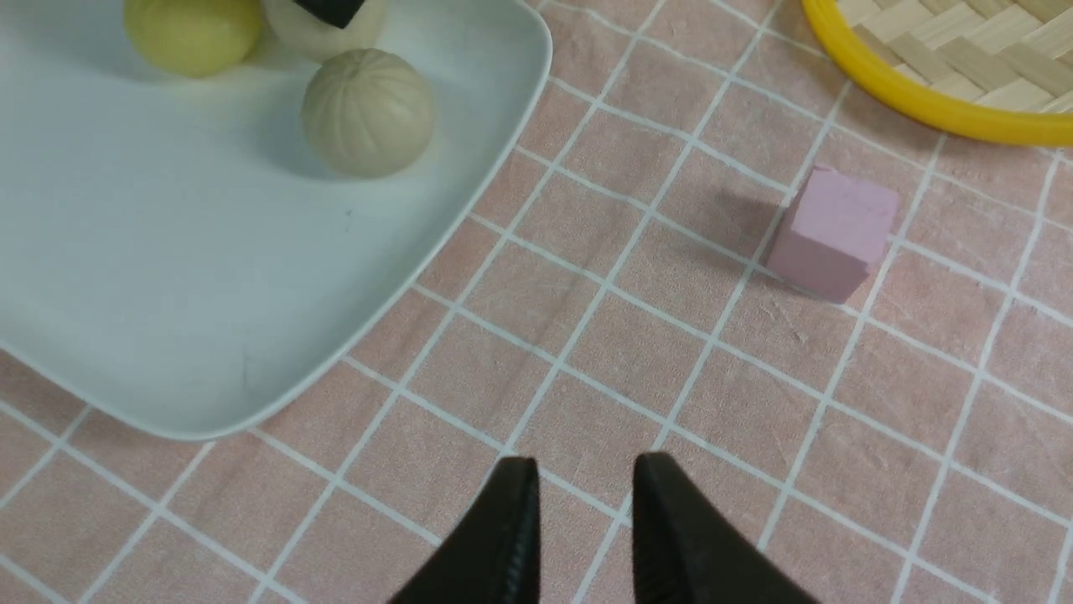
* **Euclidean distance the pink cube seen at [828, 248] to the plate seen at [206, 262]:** 0.246m
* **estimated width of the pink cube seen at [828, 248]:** 0.038m
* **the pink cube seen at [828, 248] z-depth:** 0.285m
